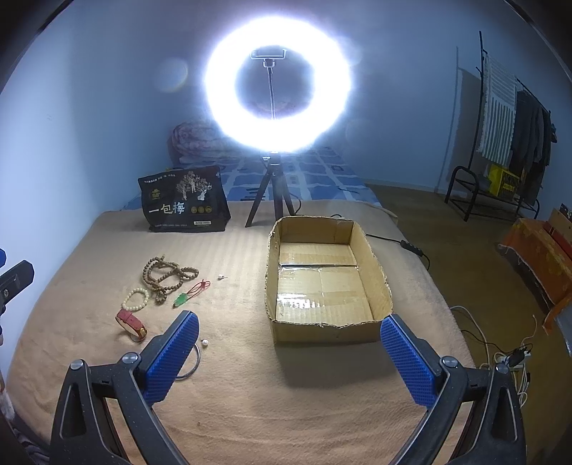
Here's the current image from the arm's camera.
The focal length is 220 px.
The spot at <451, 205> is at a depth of 62.4 in.
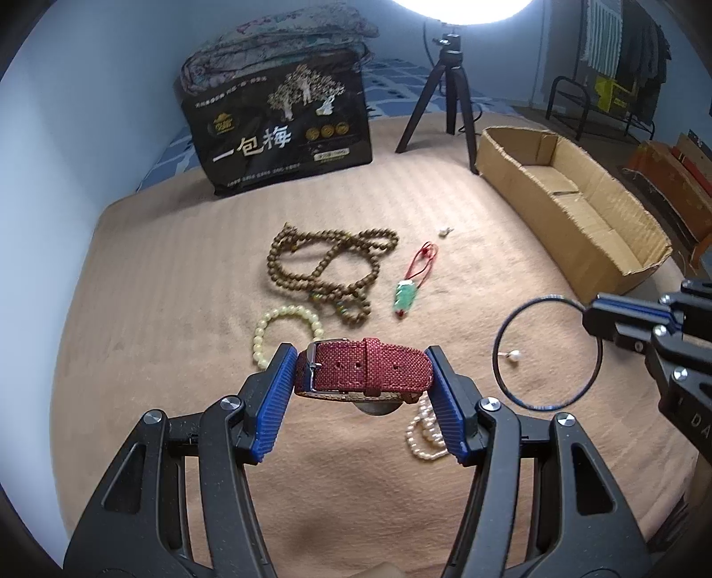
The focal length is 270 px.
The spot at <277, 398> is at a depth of 3.4 in.
